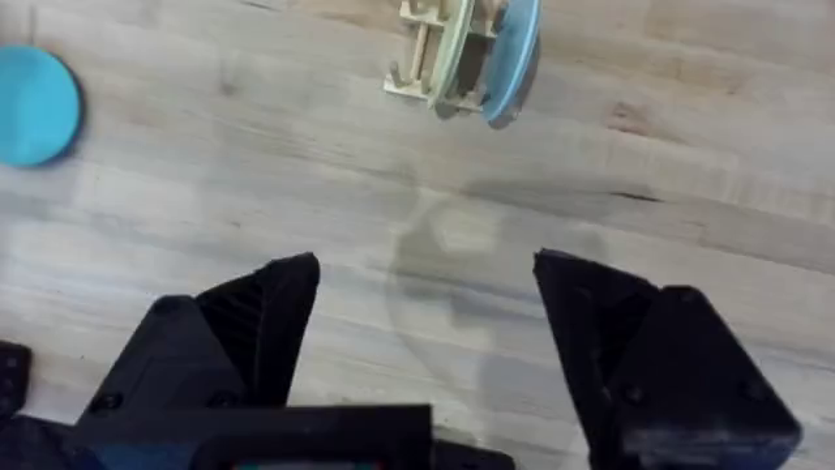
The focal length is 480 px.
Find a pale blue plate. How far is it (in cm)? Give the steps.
Position in the image: (39, 90)
Edges: (40, 50), (40, 162)
Size in pixels = 162 - 50 = 112 px
True size ≈ 10.7 cm
Depth = focal length × true size / size in pixels = 480 × 10.7 / 112 = 45.9 cm
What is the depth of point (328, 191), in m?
0.464
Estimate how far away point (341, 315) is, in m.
0.471
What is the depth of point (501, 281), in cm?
46.5
